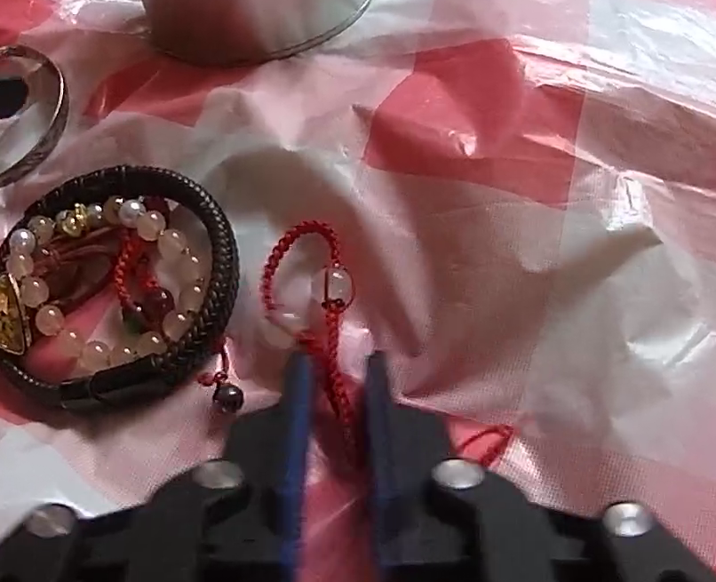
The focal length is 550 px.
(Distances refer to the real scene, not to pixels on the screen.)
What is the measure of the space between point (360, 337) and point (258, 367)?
25 mm

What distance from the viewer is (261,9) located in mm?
168

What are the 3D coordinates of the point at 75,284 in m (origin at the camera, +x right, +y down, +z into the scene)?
(-0.078, 0.000, 0.138)

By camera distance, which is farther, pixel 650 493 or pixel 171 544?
pixel 650 493

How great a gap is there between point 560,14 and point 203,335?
14.9cm

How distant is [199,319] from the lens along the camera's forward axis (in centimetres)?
12.7

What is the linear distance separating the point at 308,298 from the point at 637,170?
0.293 ft

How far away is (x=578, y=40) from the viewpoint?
148 mm

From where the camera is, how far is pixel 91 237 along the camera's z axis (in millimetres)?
139

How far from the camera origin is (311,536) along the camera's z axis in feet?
0.323

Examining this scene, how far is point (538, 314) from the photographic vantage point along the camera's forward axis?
117 mm

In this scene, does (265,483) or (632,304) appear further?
(632,304)

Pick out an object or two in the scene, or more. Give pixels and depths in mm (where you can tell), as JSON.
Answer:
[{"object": "plastic sheet", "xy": [648, 139], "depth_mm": 128}, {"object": "red cord bracelet", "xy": [306, 278]}]

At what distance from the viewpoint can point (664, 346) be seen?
107 mm

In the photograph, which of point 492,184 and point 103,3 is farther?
point 103,3

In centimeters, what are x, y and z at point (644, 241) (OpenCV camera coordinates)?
(6.7, -1.0, 11.6)

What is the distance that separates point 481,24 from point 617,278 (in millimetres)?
94

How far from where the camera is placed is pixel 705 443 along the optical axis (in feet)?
0.314
